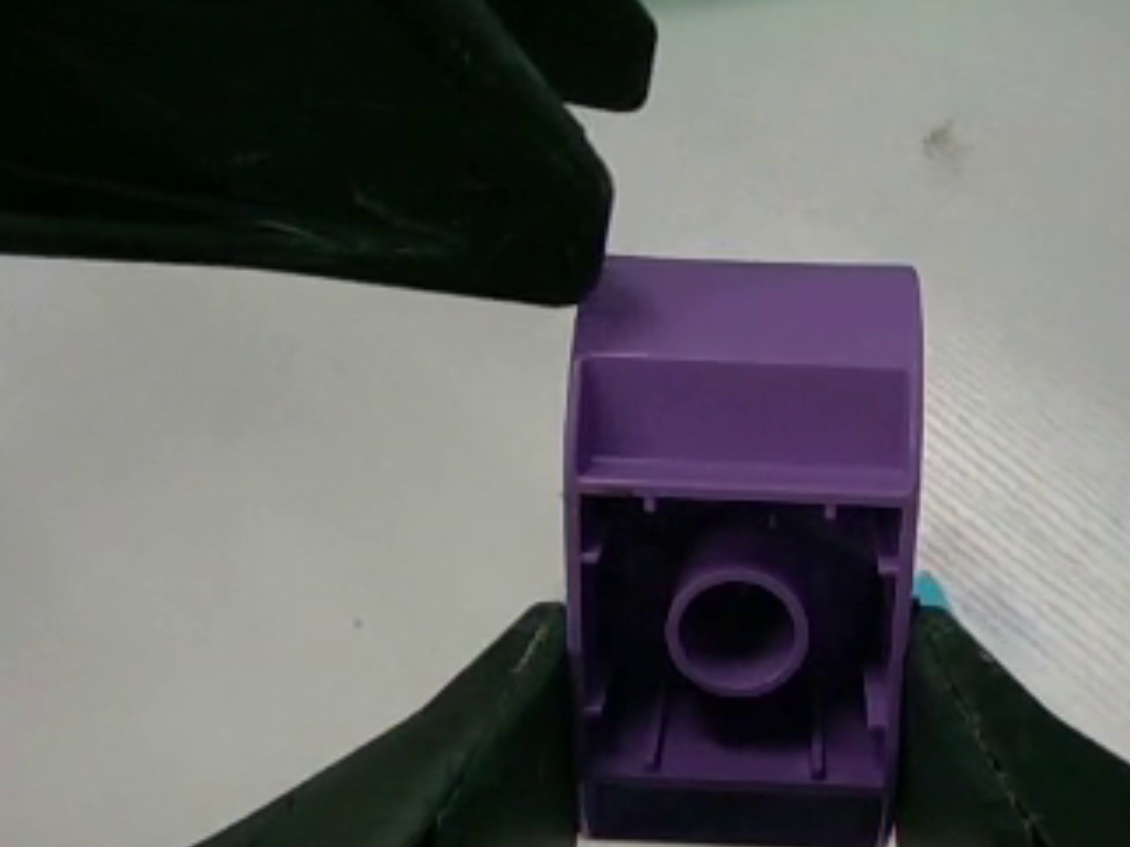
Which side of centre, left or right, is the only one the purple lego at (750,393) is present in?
Right

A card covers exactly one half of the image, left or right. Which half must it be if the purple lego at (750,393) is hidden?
Right

